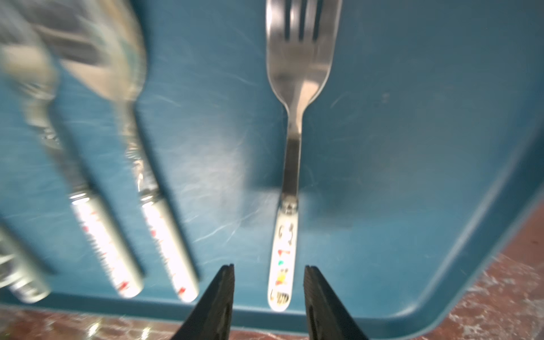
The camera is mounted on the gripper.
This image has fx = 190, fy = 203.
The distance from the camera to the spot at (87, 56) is 7 cm.
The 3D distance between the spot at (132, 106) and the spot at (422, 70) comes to 12 cm.
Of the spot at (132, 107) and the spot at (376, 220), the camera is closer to the spot at (132, 107).
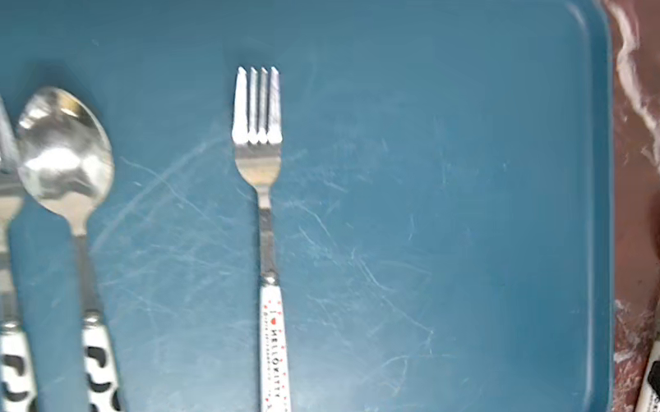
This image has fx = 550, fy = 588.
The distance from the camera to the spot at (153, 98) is 26 cm.
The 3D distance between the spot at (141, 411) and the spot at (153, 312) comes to 5 cm.
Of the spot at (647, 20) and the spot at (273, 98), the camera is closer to the spot at (273, 98).
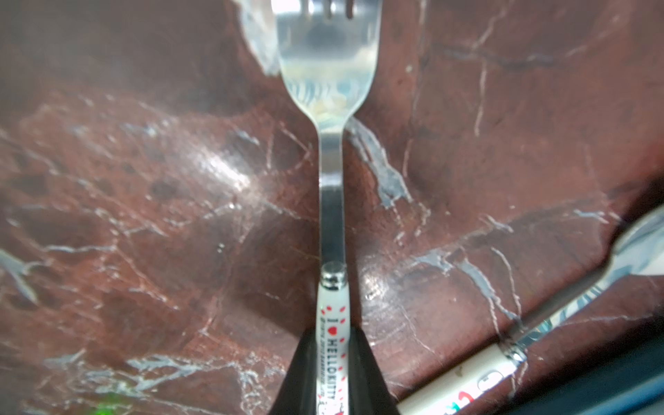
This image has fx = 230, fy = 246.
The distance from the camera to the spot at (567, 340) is 10 cm.
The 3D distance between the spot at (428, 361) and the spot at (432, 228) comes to 6 cm.
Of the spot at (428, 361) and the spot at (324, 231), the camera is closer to the spot at (324, 231).
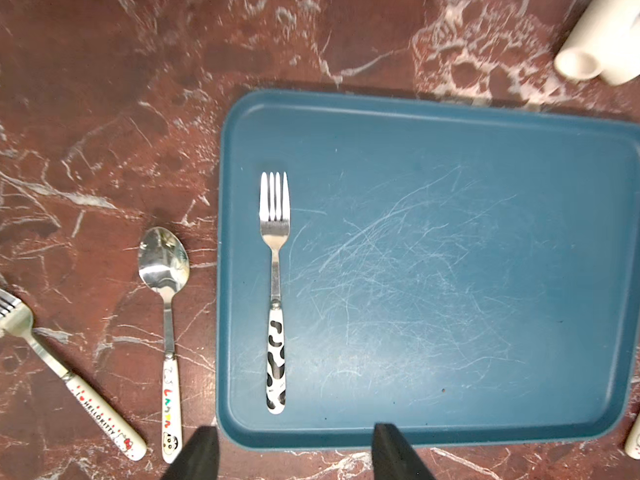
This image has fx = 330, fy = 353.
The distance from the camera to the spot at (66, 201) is 23 cm.
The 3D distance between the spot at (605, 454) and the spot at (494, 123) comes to 33 cm.
